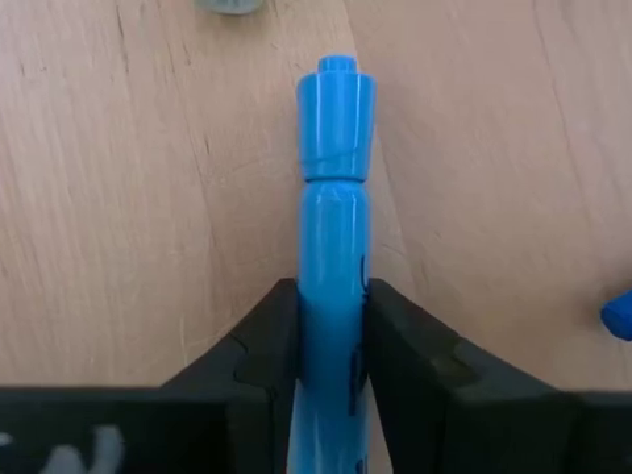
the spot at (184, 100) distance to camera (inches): 3.8
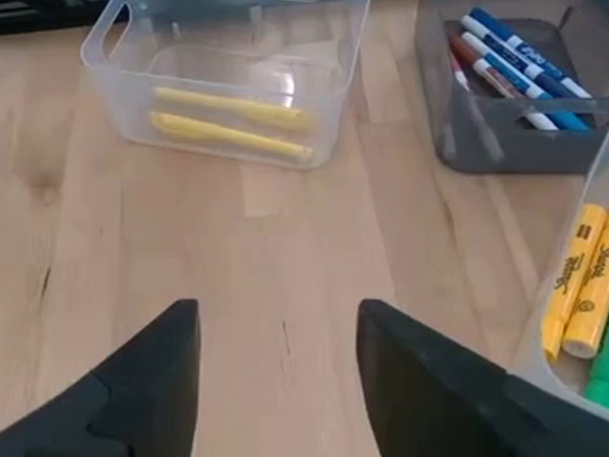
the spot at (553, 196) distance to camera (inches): 17.2
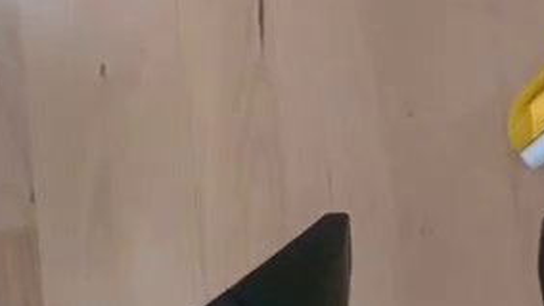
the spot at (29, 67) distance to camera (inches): 13.3
